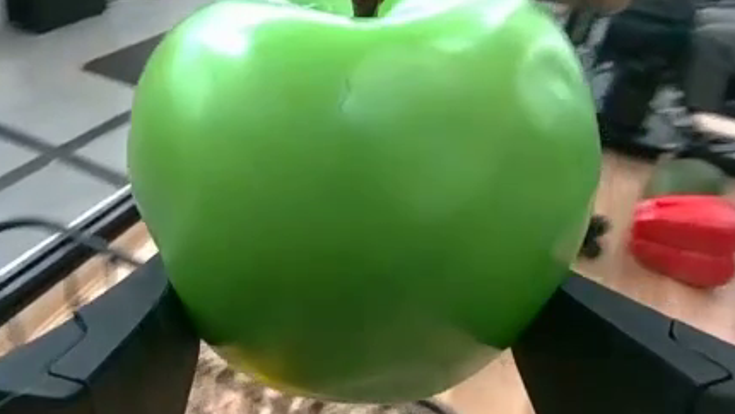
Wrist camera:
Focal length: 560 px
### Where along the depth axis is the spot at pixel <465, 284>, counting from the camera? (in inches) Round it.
3

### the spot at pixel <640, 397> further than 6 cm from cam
yes

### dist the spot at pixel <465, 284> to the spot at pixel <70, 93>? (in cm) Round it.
280

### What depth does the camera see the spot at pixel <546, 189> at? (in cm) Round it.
8

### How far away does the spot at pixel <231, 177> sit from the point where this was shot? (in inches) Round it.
3

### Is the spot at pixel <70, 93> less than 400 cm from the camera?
yes

